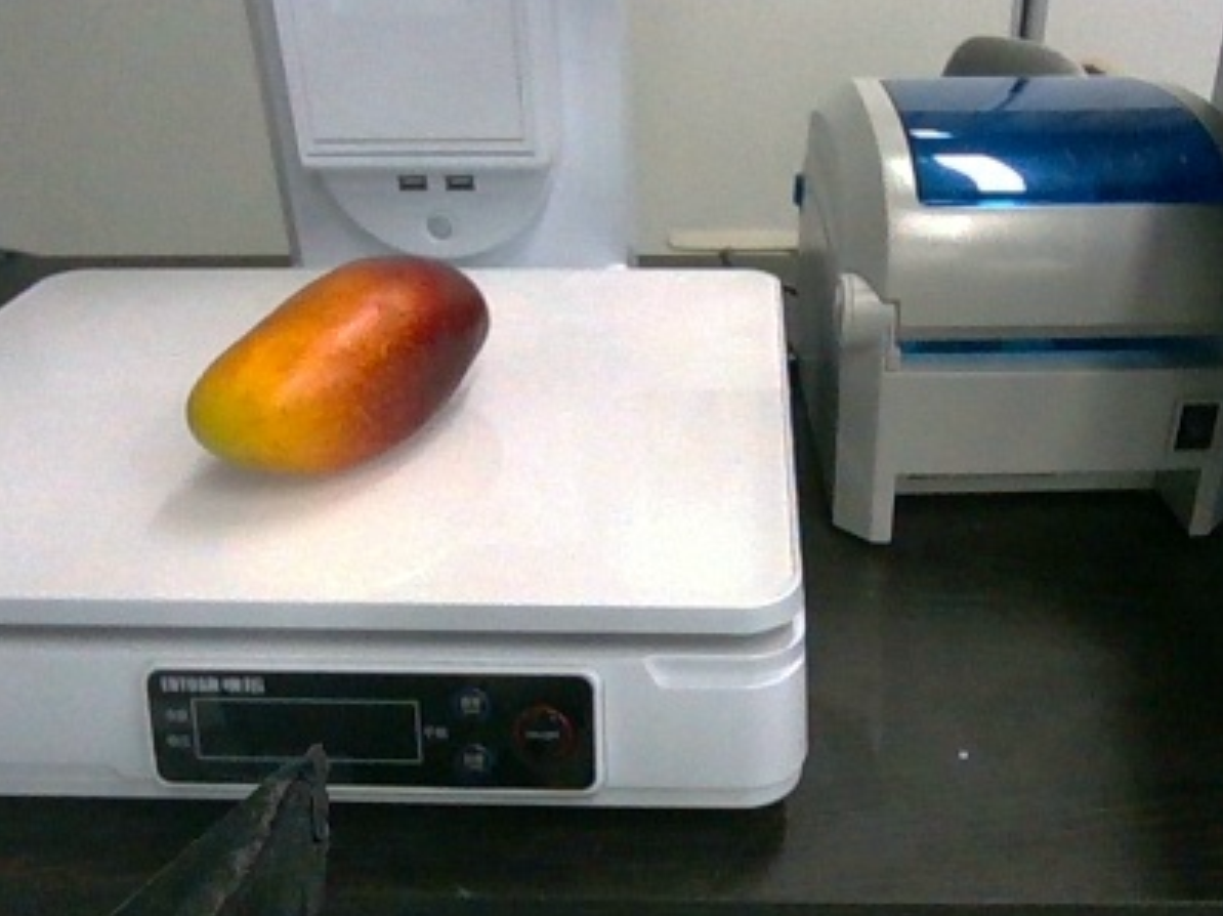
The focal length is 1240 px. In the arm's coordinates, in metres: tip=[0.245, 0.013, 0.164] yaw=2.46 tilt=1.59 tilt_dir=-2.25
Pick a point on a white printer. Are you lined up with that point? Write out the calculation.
White printer: at (1027, 250)
Where the gripper would land if lowered vertically: below the image
Error right in the image ≈ 0.109 m
Error up in the image ≈ 0.395 m
Image right, in the arm's axes = (cos(yaw), sin(yaw)) = (cos(2.46), sin(2.46)) = (-0.777, 0.630)
Image up, in the arm's axes = (-sin(yaw), cos(yaw)) = (-0.630, -0.777)
Move = error right * image right + error up * image up = 0.109 * (-0.777, 0.630) + 0.395 * (-0.630, -0.777) = (-0.334, -0.238) m
Goal = tip + move = (0.245, 0.013) + (-0.334, -0.238) = (-0.089, -0.225) m
Distance to move = sqrt((-0.334)^2 + (-0.238)^2) = 0.410 m
Lined up (within 0.02 m)? 0.410 >= 0.02, so no
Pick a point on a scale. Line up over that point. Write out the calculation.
Scale: at (241, 628)
Where the gripper would land if lowered vertically: below the image
Error right in the image ≈ -0.147 m
Error up in the image ≈ 0.216 m
Image right, in the arm's axes = (cos(yaw), sin(yaw)) = (cos(2.46), sin(2.46)) = (-0.777, 0.630)
Image up, in the arm's axes = (-sin(yaw), cos(yaw)) = (-0.630, -0.777)
Move = error right * image right + error up * image up = -0.147 * (-0.777, 0.630) + 0.216 * (-0.630, -0.777) = (-0.022, -0.260) m
Goal = tip + move = (0.245, 0.013) + (-0.022, -0.260) = (0.223, -0.247) m
Distance to move = sqrt((-0.022)^2 + (-0.260)^2) = 0.261 m
Lined up before the move (within 0.02 m)? 0.261 >= 0.02, so no
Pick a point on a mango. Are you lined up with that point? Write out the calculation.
Mango: at (336, 379)
Where the gripper would land if lowered vertically: below the image
Error right in the image ≈ -0.131 m
Error up in the image ≈ 0.282 m
Image right, in the arm's axes = (cos(yaw), sin(yaw)) = (cos(2.46), sin(2.46)) = (-0.777, 0.630)
Image up, in the arm's axes = (-sin(yaw), cos(yaw)) = (-0.630, -0.777)
Move = error right * image right + error up * image up = -0.131 * (-0.777, 0.630) + 0.282 * (-0.630, -0.777) = (-0.076, -0.302) m
Goal = tip + move = (0.245, 0.013) + (-0.076, -0.302) = (0.169, -0.289) m
Distance to move = sqrt((-0.076)^2 + (-0.302)^2) = 0.311 m
Lined up (within 0.02 m)? 0.311 >= 0.02, so no
